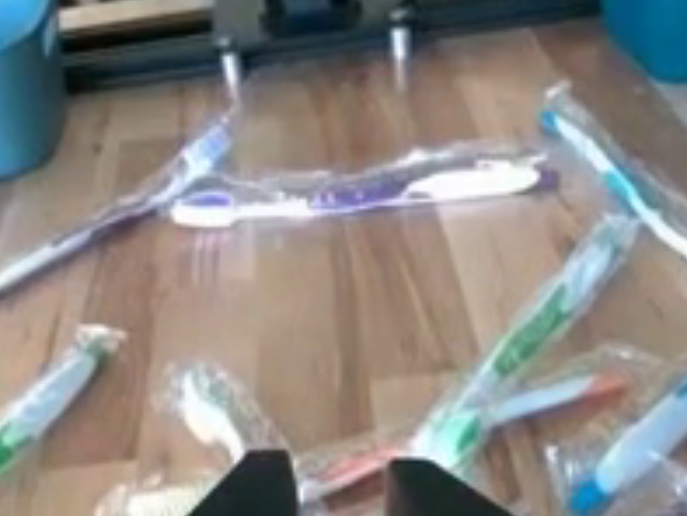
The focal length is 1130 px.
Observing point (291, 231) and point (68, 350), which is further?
point (291, 231)

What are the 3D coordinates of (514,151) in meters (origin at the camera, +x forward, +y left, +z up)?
(0.575, -0.083, 0.052)

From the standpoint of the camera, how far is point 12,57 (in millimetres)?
609

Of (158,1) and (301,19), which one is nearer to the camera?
(301,19)

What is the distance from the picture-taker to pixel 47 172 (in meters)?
0.637

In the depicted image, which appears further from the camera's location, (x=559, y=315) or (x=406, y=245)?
(x=406, y=245)

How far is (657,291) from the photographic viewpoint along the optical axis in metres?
0.467

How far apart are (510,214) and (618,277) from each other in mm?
74

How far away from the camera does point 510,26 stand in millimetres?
746

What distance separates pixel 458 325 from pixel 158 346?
0.125m

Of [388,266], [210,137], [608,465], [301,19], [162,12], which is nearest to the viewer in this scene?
[608,465]

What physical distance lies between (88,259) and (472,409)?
0.235m

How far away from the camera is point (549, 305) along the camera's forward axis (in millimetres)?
451

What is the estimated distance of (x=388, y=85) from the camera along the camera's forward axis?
690 millimetres

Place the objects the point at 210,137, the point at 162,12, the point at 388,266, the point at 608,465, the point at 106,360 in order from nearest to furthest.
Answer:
1. the point at 608,465
2. the point at 106,360
3. the point at 388,266
4. the point at 210,137
5. the point at 162,12

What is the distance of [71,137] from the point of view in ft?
2.227

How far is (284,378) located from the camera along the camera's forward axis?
446 mm

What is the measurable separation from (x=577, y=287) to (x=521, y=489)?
0.371 feet

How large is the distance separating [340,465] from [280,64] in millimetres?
400

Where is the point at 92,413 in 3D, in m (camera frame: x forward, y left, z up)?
(0.438, 0.100, -0.061)

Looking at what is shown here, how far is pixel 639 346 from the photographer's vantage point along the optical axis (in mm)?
435

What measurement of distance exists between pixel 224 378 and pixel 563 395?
0.131m

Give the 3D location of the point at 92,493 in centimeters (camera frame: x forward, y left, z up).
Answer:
(39.6, 9.0, -8.5)
